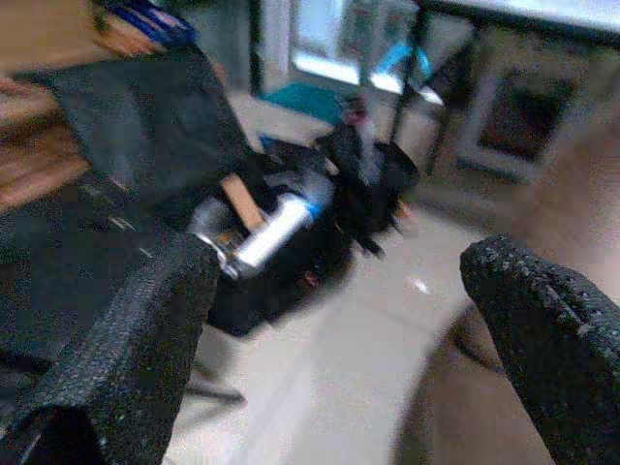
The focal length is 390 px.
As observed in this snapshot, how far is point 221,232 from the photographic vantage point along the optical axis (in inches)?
46.14

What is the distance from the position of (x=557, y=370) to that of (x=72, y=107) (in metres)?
1.069

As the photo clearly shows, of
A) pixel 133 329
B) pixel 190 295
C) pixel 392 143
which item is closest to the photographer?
pixel 133 329

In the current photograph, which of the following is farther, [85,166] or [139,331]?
[85,166]

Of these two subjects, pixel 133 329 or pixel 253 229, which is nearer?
pixel 133 329

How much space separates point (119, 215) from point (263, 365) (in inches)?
19.11

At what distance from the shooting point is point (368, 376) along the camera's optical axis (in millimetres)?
920

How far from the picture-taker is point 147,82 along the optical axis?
1022 millimetres

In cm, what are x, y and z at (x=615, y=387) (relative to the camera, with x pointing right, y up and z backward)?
(4.6, -2.3, -5.9)

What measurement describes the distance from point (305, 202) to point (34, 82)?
0.696 meters

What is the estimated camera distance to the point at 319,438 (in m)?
0.819

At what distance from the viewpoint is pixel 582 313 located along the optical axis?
67 millimetres

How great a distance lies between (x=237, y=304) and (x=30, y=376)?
473 mm

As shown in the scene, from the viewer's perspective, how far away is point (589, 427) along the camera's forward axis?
2.55 inches

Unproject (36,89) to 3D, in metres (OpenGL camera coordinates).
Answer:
(-0.632, 0.327, -0.909)

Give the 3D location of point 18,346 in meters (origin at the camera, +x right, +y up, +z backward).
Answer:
(-0.346, -0.138, -0.469)

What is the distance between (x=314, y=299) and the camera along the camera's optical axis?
3.511 feet

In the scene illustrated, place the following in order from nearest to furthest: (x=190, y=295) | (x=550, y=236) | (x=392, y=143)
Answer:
1. (x=190, y=295)
2. (x=550, y=236)
3. (x=392, y=143)

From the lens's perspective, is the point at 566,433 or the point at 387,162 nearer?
the point at 566,433

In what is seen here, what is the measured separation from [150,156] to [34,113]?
0.261 metres

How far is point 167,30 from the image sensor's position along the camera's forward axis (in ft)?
4.363

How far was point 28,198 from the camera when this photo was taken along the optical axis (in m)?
0.939

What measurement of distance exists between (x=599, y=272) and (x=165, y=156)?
3.127ft
